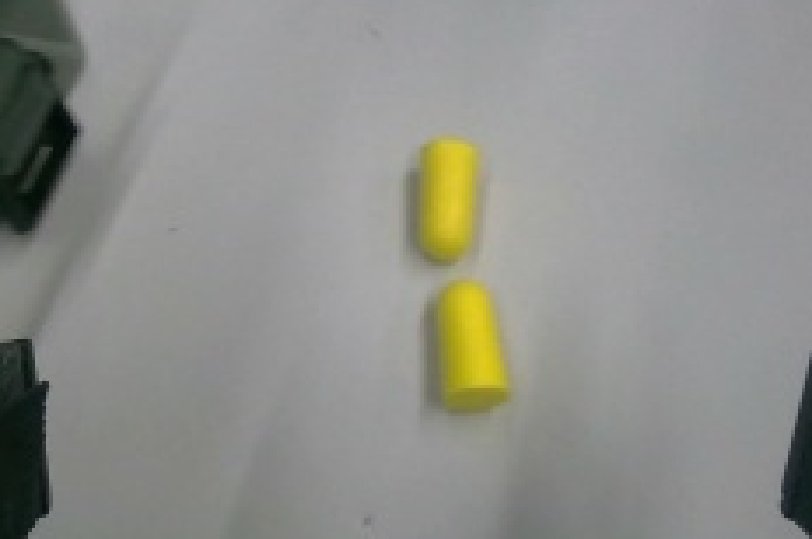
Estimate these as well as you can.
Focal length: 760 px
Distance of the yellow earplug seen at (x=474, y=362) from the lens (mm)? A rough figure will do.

137

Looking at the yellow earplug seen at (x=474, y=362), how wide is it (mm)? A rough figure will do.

12

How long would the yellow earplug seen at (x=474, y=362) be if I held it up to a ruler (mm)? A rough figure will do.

25

